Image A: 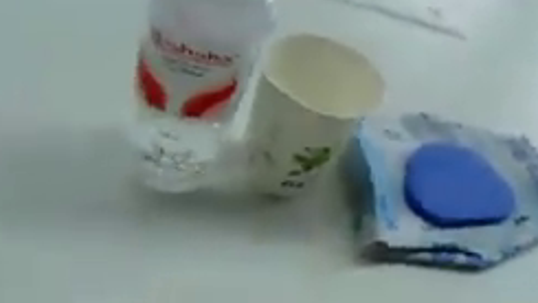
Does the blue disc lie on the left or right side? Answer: right
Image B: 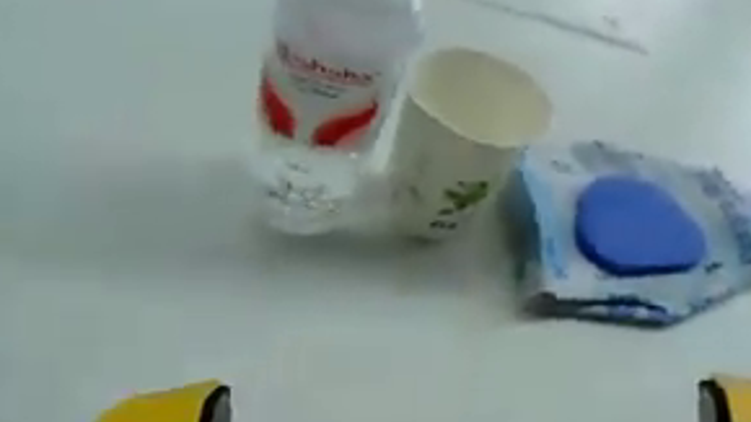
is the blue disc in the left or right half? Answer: right
